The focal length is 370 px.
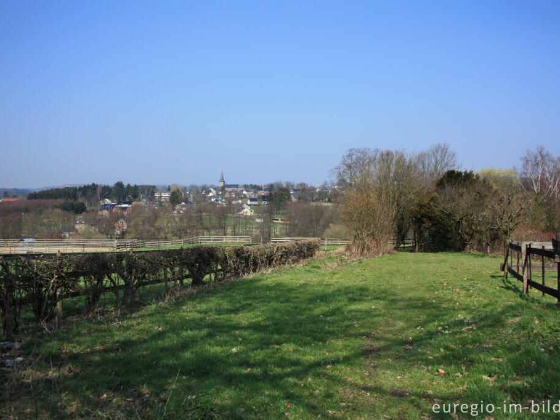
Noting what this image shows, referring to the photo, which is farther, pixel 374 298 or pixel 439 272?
pixel 439 272

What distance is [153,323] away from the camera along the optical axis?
7619 millimetres

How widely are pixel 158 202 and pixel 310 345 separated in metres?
71.2

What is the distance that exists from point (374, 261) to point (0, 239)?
143 feet

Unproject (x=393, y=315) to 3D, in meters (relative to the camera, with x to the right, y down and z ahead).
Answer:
(2.65, 2.46, 8.58)

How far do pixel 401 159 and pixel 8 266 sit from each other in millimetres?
31162

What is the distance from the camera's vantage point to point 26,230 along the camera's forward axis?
4451 cm

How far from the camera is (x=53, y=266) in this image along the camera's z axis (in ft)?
24.9

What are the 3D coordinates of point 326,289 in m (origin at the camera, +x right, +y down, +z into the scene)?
(1.54, 2.60, 12.10)

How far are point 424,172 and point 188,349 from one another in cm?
4304

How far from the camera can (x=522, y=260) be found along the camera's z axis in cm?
939

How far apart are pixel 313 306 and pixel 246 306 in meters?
1.75

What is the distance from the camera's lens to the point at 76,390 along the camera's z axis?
4.39 m

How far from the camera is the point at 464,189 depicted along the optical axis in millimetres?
30902

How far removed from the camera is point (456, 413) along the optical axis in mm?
3870

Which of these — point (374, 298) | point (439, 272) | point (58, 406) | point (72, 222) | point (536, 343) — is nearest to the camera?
point (58, 406)

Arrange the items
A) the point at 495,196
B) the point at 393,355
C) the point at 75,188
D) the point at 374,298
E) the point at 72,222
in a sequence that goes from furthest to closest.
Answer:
1. the point at 75,188
2. the point at 72,222
3. the point at 495,196
4. the point at 374,298
5. the point at 393,355

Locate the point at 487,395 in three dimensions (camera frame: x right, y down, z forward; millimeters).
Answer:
(2259, 2021, 4017)

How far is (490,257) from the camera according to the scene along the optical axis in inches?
917

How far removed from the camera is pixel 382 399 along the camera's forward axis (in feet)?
14.4

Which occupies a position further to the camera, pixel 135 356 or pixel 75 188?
pixel 75 188

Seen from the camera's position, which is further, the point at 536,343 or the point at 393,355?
the point at 393,355

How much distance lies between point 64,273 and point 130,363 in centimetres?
361
